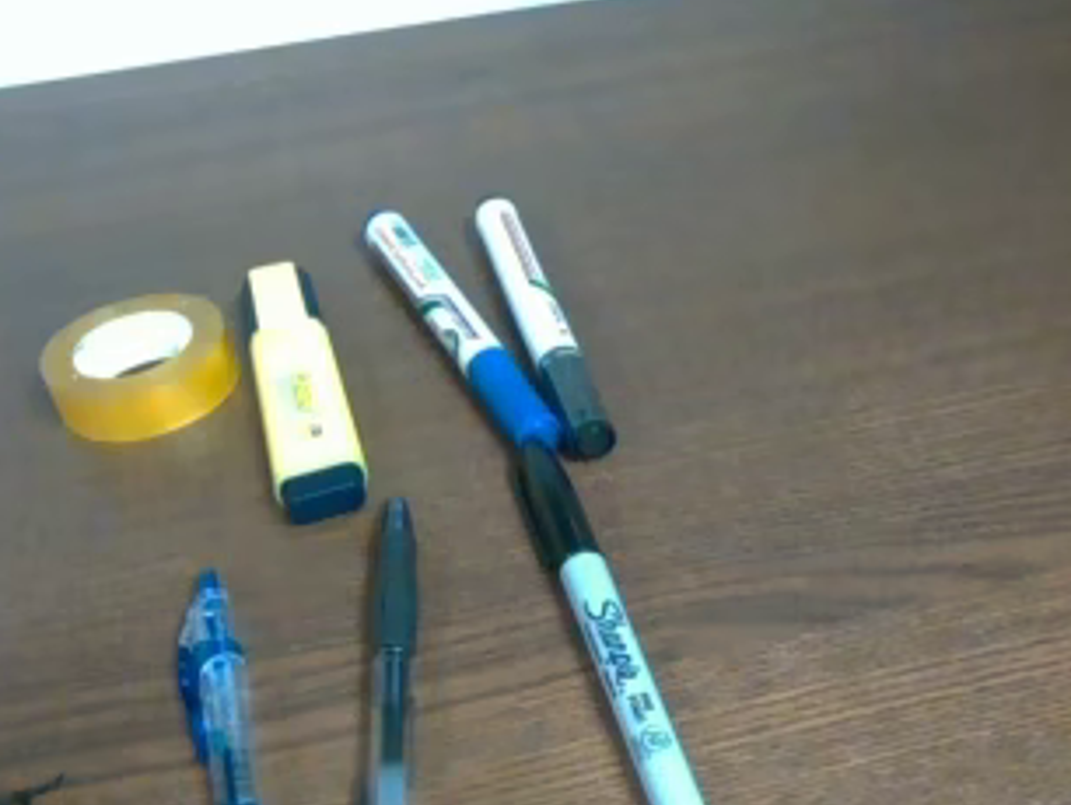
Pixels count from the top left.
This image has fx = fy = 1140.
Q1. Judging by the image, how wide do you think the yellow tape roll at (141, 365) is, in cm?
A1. 5.3 centimetres

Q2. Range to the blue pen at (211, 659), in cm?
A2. 27.8 centimetres

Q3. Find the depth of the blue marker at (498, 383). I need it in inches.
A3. 13.5 inches

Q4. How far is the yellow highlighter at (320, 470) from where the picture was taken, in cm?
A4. 31.9 centimetres

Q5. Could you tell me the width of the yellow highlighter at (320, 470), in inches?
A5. 1.0 inches

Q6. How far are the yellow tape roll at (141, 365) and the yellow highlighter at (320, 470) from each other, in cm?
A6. 8.8 centimetres

